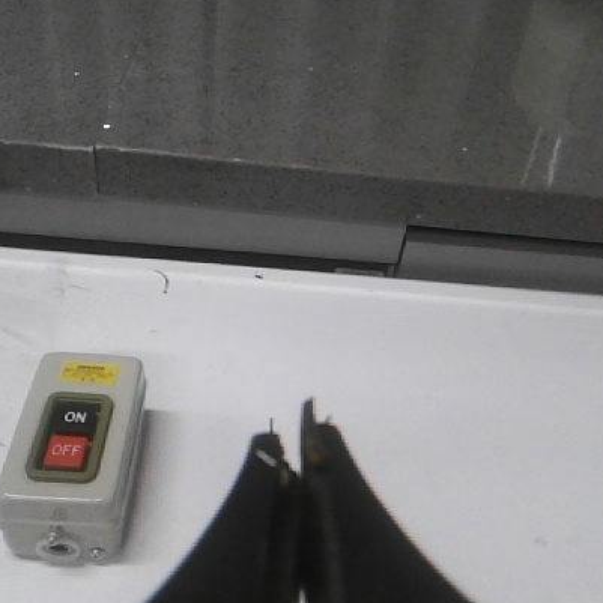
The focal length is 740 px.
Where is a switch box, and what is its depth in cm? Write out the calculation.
Location: (63, 493)
Opposite edges: (51, 561), (88, 353)
Apparent size = sqrt((88 - 51)^2 + (561 - 353)^2) = 211 px
Physical size: about 10.6 cm
Depth = focal length * physical size / apparent size = 740 * 10.6 / 211 = 37.2 cm
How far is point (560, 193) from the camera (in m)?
0.509
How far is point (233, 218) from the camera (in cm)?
54.6
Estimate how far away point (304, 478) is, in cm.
9.5
